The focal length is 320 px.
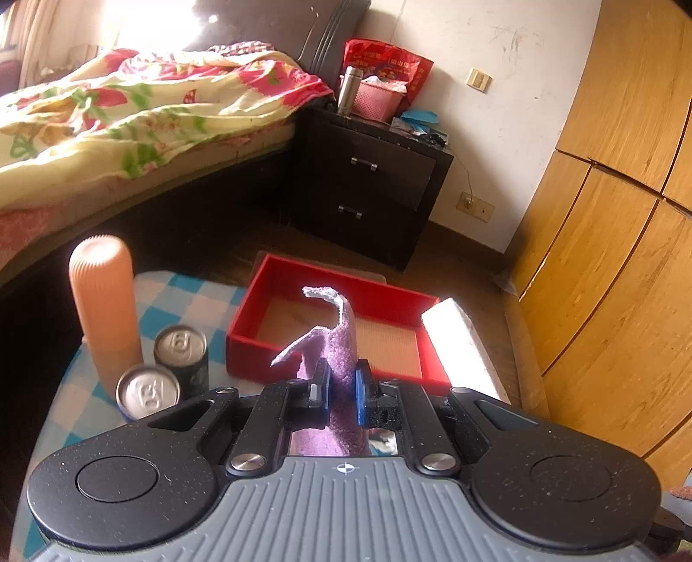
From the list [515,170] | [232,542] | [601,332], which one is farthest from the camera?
[515,170]

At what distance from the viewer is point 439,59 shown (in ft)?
3.52

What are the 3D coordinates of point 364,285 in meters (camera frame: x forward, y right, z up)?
(0.497, 0.030, 0.012)

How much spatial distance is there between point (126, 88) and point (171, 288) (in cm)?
61.9

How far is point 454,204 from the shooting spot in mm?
1395

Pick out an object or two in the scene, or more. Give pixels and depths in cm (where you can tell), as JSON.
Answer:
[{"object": "red box", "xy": [284, 370]}, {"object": "peach cylinder", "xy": [104, 298], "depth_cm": 20.3}, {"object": "purple cloth", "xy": [342, 346], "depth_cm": 12.4}, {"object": "small table", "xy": [186, 298], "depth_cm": 44.5}]

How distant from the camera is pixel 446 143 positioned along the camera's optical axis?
1.15 meters

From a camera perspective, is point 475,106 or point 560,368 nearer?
point 560,368

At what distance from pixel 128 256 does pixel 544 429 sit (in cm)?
28.2

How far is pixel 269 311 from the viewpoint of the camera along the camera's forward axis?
47.9 centimetres

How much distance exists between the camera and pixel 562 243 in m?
0.88

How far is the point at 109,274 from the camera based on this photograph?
0.20 m

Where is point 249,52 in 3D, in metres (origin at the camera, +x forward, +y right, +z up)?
(1.028, -0.399, 0.999)

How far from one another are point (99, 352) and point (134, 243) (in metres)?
0.41

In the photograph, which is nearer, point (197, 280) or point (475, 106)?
point (197, 280)

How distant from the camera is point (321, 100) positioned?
3.385ft

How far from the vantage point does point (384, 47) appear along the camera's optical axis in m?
1.04

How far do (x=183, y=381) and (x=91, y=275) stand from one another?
0.431 feet
